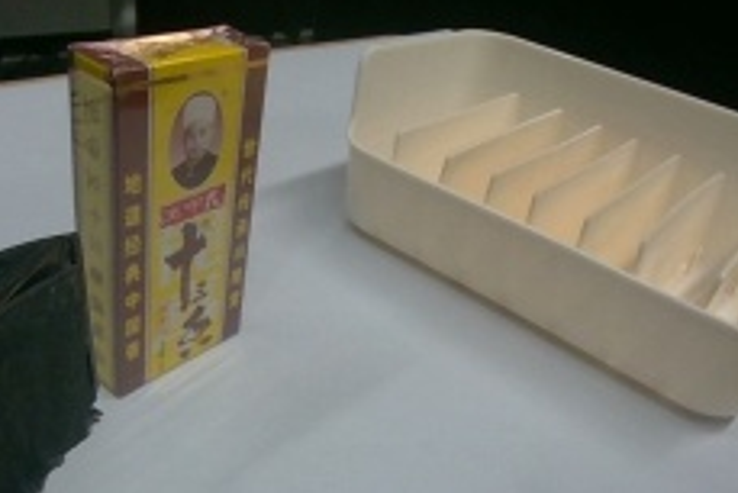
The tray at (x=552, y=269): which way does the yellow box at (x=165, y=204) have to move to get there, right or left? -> right
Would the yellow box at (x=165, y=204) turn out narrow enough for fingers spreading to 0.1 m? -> yes
